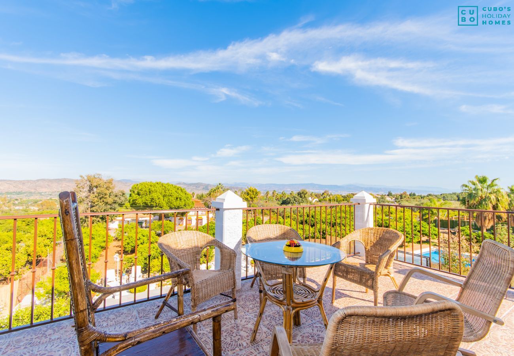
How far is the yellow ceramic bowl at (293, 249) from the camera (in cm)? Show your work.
Edges: (283, 249), (303, 249)
True span ≈ 18.8 cm
Apparent span = 303 - 283 = 20 px
Focal length ≈ 240 px
Distance from the camera = focal length × true span / apparent span = 240 × 18.8 / 20 = 225.6 cm
